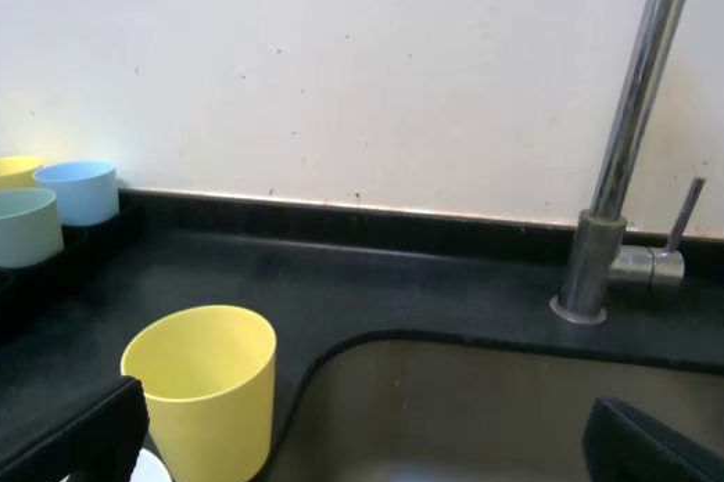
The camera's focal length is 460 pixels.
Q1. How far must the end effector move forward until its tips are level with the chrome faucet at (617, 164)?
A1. 26.8 cm.

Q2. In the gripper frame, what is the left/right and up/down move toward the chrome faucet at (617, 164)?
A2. Right: 18.7 cm, then down: 2.7 cm.

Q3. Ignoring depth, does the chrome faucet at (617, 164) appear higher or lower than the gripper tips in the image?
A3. Higher.

